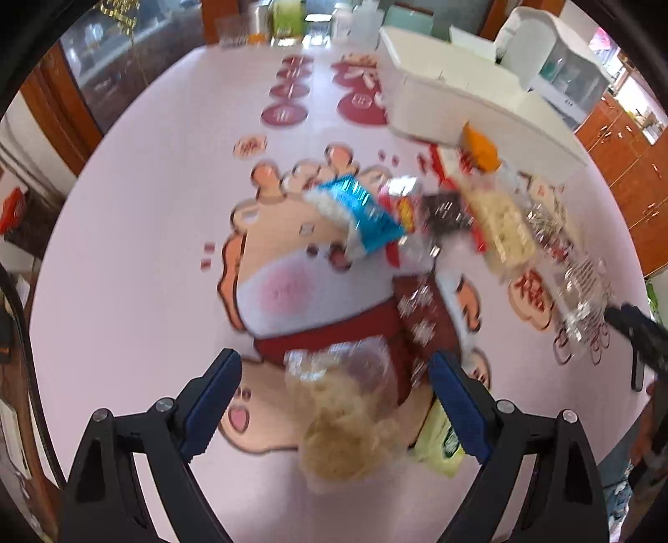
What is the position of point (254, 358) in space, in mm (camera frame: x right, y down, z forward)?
(-51, 50, 161)

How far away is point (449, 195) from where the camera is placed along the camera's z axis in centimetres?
19.5

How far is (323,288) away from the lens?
0.597 ft

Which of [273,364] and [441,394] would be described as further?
[273,364]

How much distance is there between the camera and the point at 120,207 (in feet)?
0.629

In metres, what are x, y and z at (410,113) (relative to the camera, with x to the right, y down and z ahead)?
(0.082, -0.178, 0.218)

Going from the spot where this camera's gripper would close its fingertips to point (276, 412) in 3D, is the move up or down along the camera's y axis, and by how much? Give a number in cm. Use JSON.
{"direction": "down", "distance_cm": 5.0}

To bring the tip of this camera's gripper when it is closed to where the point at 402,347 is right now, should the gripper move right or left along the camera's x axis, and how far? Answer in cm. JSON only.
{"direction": "right", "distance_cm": 4.9}

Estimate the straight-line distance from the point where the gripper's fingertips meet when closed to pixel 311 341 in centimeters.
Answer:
4.0

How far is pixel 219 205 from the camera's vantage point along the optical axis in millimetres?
199

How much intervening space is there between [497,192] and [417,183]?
0.080 metres

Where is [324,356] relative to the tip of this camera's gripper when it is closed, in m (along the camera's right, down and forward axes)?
(-0.004, 0.008, 0.014)

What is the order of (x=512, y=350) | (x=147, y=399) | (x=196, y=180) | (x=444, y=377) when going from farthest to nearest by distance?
(x=196, y=180) → (x=512, y=350) → (x=147, y=399) → (x=444, y=377)

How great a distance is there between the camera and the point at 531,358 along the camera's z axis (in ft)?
0.579

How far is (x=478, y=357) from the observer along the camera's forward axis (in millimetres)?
173

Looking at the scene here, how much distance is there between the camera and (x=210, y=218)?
0.636ft

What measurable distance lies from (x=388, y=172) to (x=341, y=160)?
1.83 inches

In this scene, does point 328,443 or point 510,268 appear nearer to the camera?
point 328,443

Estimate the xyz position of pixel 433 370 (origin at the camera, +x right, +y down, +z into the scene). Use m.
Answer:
(0.046, 0.040, 0.105)

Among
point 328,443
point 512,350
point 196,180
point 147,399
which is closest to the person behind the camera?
point 328,443

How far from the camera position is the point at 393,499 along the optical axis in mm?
132

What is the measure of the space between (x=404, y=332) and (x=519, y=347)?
11.8 centimetres

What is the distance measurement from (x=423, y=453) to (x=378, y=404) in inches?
1.95

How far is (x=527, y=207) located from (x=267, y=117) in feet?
1.021

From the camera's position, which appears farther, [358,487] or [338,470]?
[358,487]

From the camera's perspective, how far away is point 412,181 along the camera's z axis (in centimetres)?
22.2

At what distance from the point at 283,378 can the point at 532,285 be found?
0.247m
